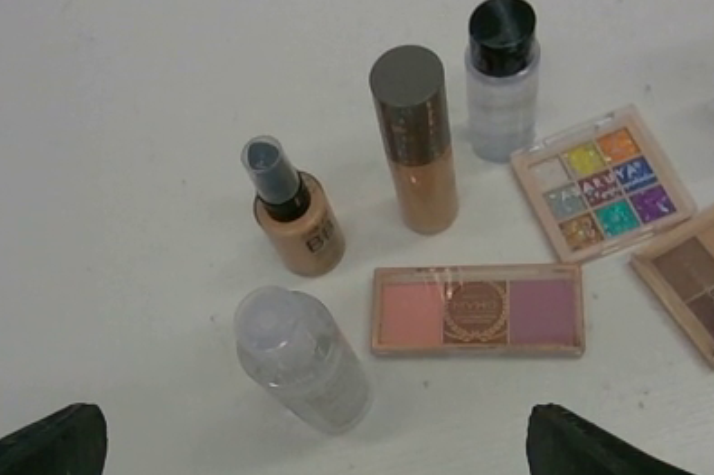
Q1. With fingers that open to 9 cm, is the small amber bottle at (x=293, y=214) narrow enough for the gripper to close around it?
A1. Yep.

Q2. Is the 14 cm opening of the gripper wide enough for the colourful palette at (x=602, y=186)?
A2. Yep.

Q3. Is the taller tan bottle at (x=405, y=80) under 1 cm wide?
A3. Nope.

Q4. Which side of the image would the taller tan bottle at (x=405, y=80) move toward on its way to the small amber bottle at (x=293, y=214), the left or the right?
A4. Left.

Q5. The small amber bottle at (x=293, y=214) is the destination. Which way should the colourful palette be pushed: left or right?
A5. Left.

